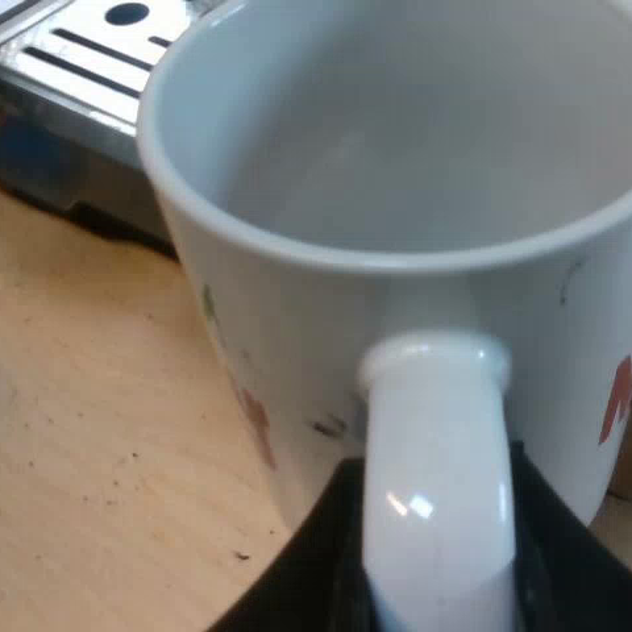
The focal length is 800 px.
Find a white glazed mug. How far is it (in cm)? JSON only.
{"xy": [423, 198], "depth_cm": 18.4}
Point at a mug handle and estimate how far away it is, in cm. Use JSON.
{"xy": [437, 487], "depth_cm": 9.0}
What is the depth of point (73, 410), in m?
0.289
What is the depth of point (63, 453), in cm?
27.8
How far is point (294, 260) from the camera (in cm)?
10.3
